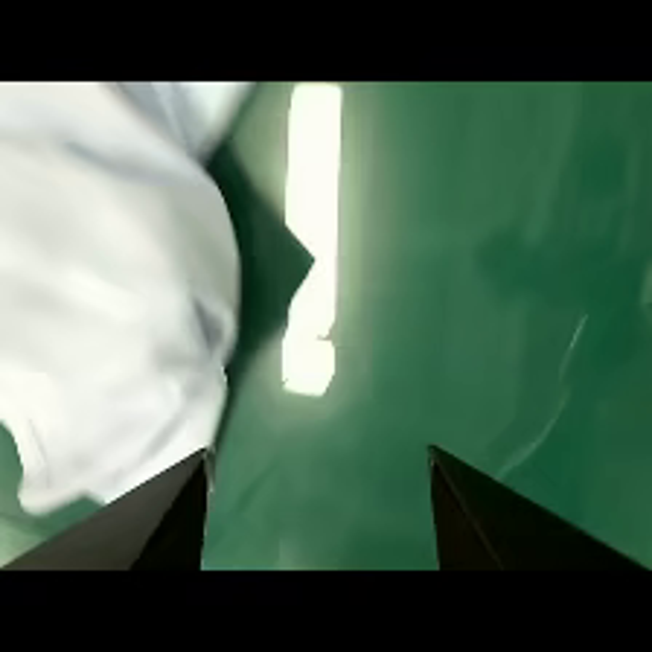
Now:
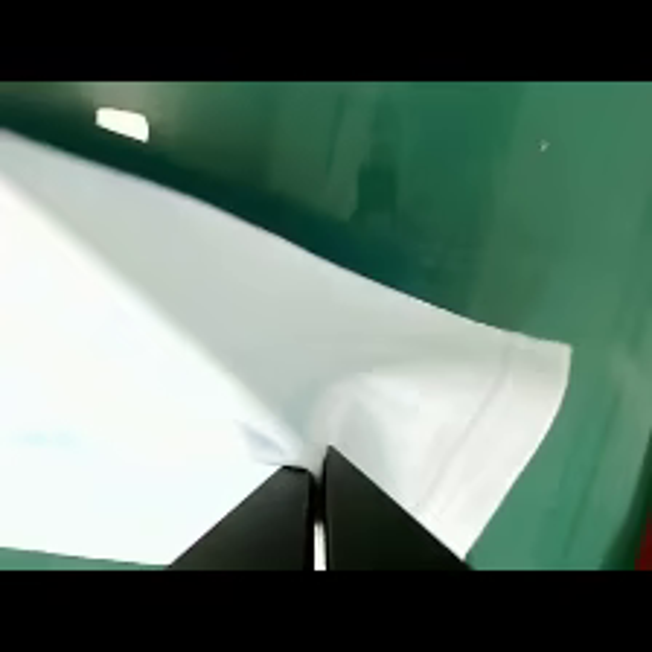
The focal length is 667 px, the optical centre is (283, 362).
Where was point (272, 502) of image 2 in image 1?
on the gripper
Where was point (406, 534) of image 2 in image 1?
on the gripper
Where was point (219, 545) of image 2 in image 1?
on the gripper
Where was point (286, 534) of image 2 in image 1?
on the gripper
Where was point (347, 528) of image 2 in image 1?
on the gripper
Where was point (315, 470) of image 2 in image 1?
on the gripper
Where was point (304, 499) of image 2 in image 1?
on the gripper
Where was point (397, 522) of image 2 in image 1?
on the gripper
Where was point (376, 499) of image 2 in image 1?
on the gripper
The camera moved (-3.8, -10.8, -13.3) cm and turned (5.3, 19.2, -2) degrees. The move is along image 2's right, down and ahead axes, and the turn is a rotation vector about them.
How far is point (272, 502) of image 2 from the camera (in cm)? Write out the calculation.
In image 1: it moves with the camera, so can't triangulate
Depth ≈ 13.0 cm
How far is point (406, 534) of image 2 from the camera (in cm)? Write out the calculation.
In image 1: it moves with the camera, so can't triangulate
Depth ≈ 11.5 cm
